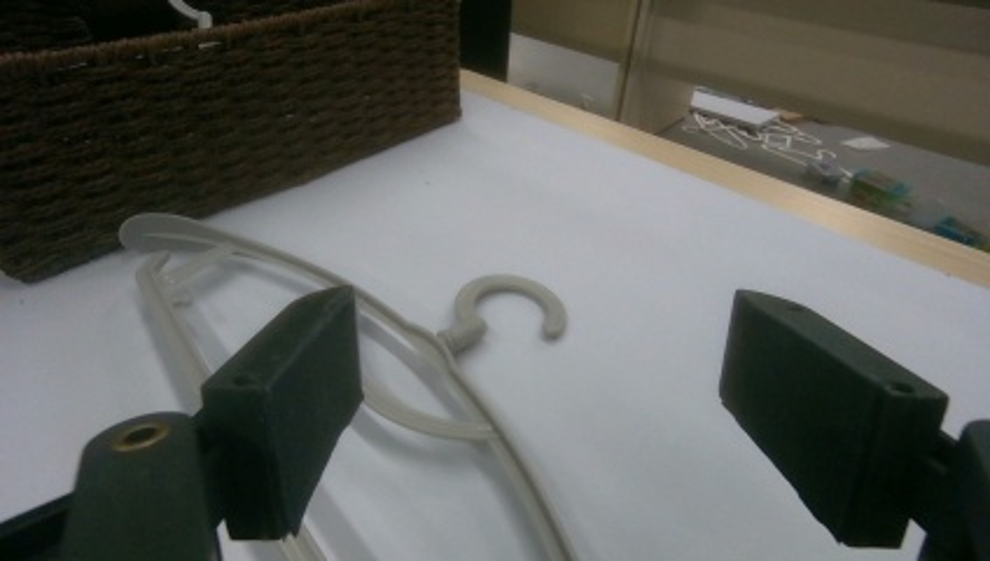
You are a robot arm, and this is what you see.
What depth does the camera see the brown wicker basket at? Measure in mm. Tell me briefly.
The depth is 365 millimeters.

